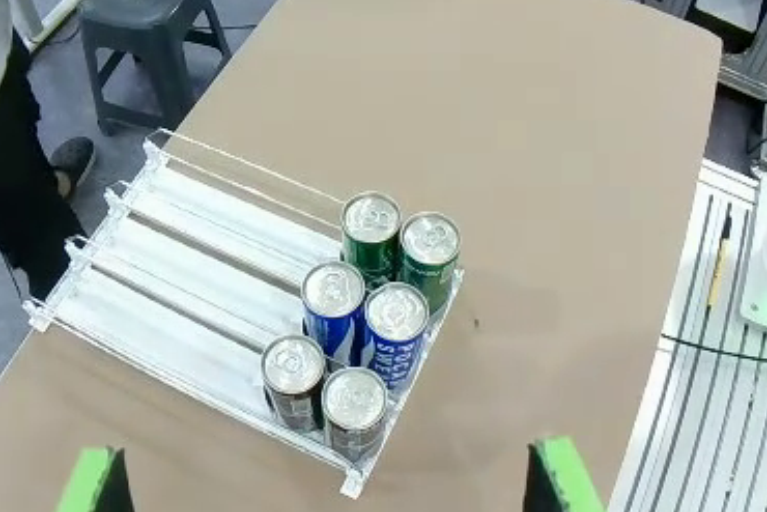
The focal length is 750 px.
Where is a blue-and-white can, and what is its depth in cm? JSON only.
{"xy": [334, 287], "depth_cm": 60.3}
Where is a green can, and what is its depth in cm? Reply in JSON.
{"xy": [432, 239], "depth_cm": 62.4}
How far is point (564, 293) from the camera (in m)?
0.752
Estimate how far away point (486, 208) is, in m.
0.808
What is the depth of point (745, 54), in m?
1.883
